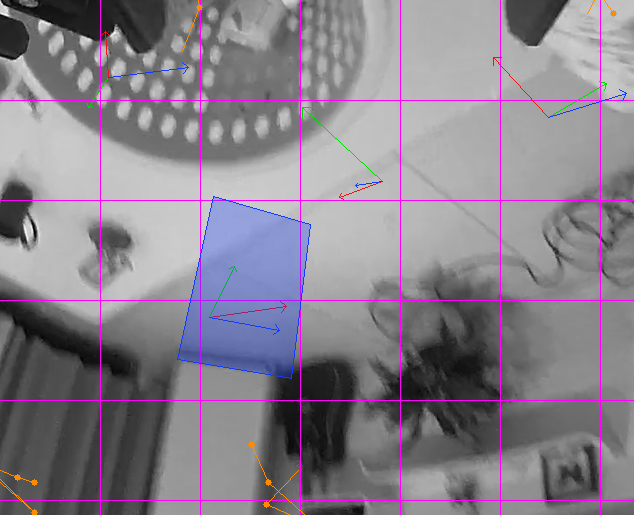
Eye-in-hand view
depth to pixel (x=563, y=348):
5.4 ft.
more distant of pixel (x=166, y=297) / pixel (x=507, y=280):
Pixel (x=166, y=297).
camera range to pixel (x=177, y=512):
6.7 ft.
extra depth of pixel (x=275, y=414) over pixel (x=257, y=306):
1.5 ft.
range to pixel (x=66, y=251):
3.4 ft.
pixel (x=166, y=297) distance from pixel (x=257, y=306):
1.2 ft.
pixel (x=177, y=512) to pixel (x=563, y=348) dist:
5.5 ft.
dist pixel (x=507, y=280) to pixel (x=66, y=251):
4.5 ft.
